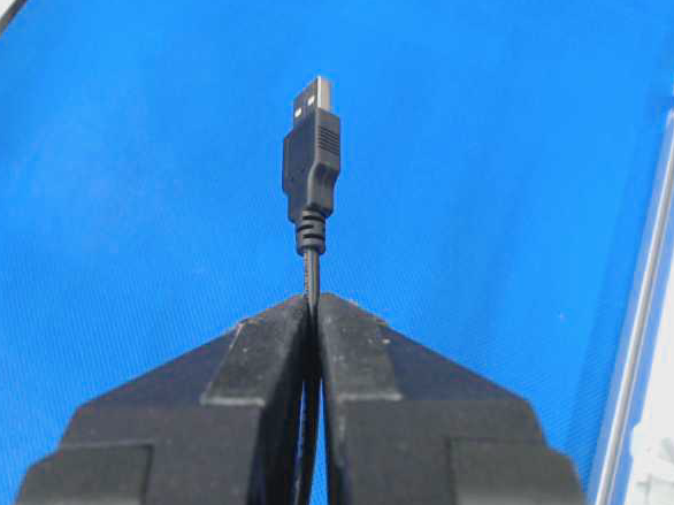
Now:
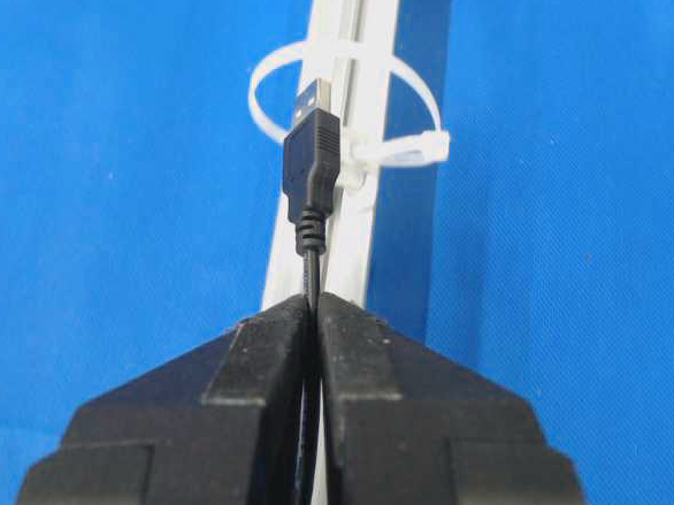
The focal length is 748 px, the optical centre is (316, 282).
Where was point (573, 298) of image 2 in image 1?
out of view
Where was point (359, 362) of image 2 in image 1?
on the gripper
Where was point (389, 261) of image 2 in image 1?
out of view
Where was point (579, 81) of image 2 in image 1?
out of view
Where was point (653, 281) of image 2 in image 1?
out of view
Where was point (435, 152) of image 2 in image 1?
out of view
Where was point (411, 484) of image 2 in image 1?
on the gripper
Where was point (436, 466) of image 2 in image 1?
on the gripper
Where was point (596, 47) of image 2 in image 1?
out of view
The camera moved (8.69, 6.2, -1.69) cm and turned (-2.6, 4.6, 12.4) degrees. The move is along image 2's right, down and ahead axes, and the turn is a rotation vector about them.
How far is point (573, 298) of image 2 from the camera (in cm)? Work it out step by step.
Match in image 1: out of view, so can't triangulate
Depth by eye ≈ 24.9 cm
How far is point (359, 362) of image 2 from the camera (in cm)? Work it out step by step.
Match in image 1: it moves with the camera, so can't triangulate
Depth by eye ≈ 10.4 cm
